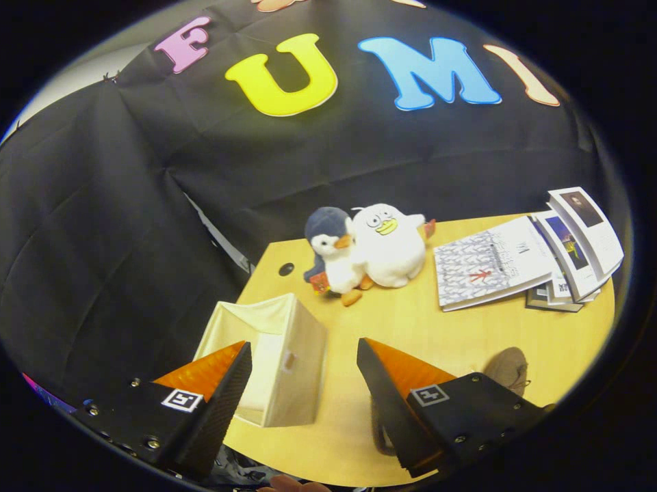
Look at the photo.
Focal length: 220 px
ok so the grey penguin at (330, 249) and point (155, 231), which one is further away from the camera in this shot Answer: point (155, 231)
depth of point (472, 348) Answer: 0.292 m
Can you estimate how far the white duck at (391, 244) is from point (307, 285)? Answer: 0.278 m
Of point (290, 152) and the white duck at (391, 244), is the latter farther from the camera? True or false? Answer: false
